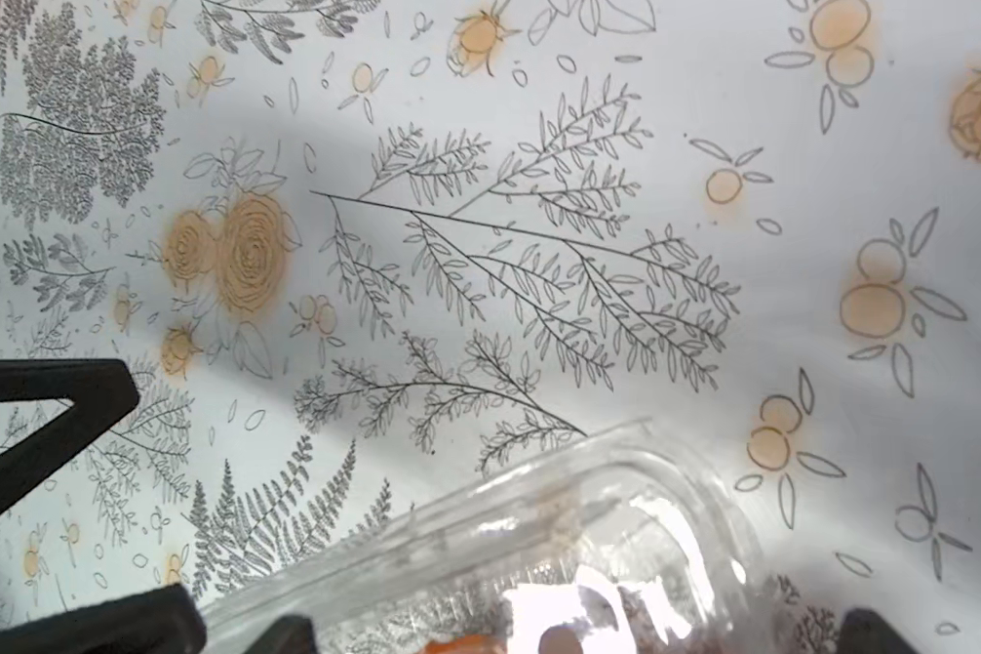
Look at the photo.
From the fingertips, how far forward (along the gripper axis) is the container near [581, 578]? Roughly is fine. about 2 inches
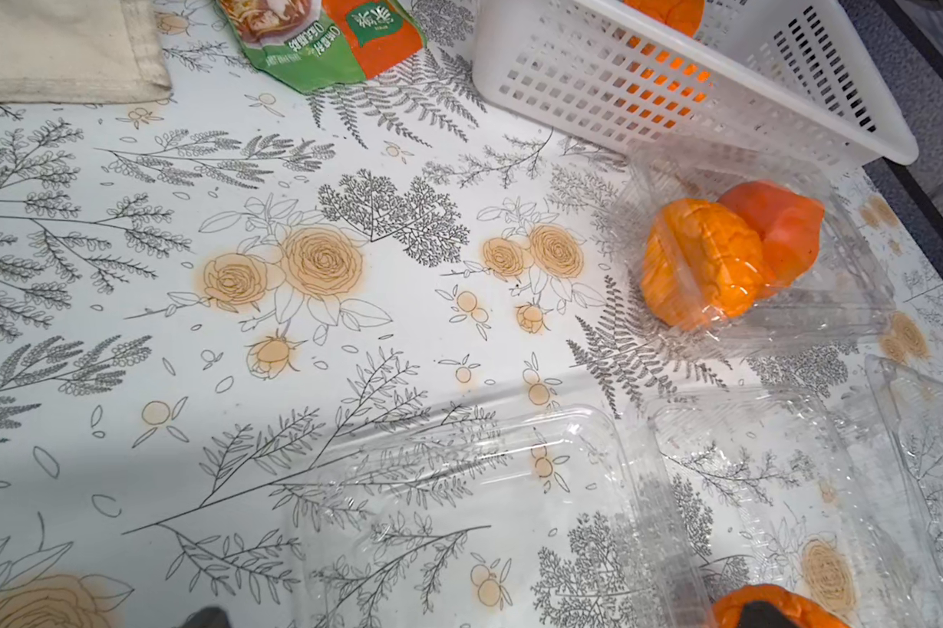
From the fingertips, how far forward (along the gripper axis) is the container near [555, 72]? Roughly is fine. about 12 inches
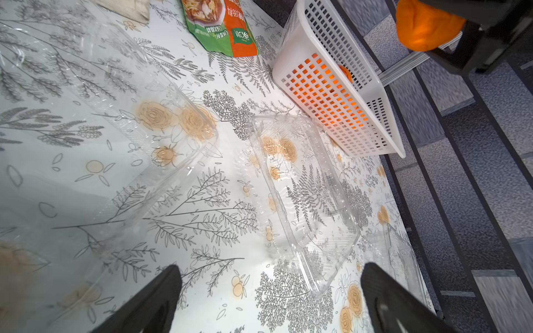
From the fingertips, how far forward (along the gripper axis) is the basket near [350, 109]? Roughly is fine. about 11 inches
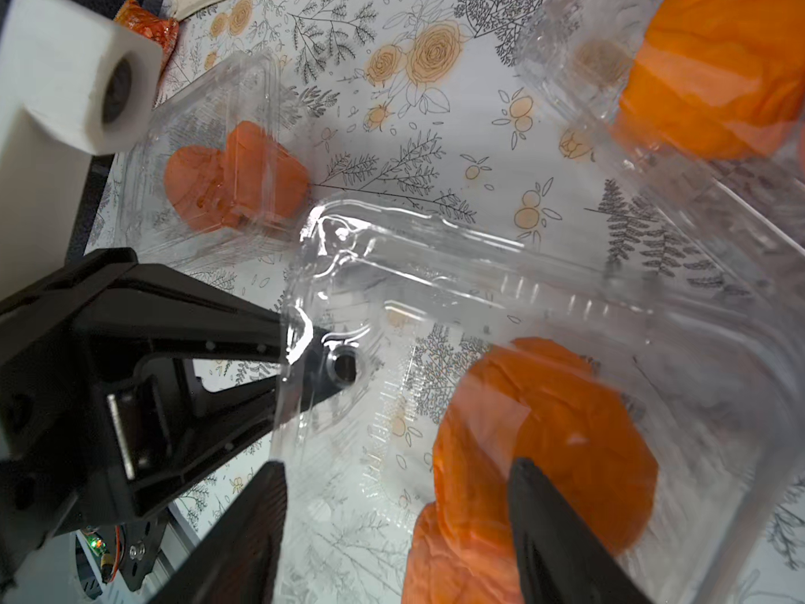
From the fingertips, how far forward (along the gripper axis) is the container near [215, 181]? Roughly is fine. about 9 inches
